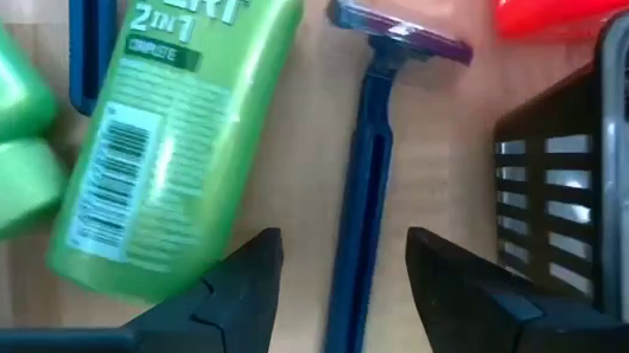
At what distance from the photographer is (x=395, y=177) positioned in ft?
0.35

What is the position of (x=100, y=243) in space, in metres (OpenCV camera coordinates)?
(-0.040, 0.012, 0.070)

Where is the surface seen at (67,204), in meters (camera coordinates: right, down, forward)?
(-0.046, 0.005, 0.071)

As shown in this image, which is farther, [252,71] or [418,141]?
[418,141]

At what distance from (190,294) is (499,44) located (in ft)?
0.34

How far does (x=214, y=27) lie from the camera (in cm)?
7.3

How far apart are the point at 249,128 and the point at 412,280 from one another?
59 millimetres

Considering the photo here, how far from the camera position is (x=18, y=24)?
9.1 centimetres

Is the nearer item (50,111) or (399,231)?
(50,111)

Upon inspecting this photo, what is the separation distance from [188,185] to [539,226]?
80 mm

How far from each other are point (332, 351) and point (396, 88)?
0.242ft

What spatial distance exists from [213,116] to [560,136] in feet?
0.24

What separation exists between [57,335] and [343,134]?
0.08 m

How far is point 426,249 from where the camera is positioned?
0.295ft

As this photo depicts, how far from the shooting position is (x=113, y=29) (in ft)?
0.30

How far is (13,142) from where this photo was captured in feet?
0.25

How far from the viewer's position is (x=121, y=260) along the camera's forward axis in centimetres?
7.1

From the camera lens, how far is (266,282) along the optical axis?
8.6 cm

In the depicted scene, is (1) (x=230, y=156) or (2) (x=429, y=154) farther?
(2) (x=429, y=154)

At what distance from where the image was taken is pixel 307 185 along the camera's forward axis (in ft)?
0.34

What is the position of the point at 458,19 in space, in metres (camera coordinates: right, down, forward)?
(0.040, -0.043, 0.106)
